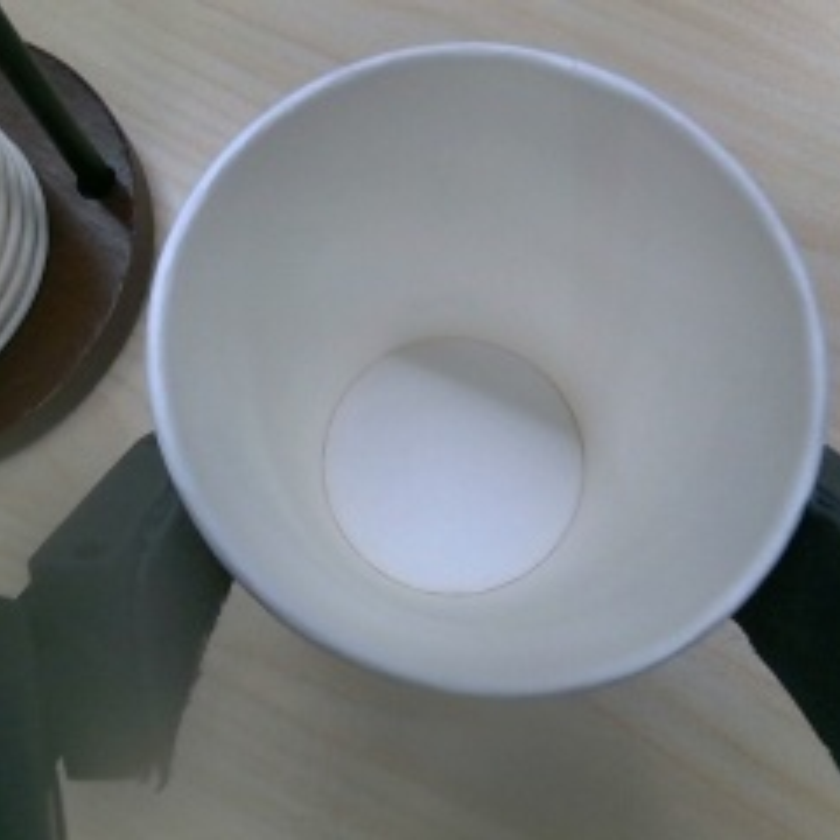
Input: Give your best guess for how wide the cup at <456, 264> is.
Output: The width of the cup at <456, 264> is 6.2cm.
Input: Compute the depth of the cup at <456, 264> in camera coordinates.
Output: The distance from the camera to the cup at <456, 264> is 10.4cm.
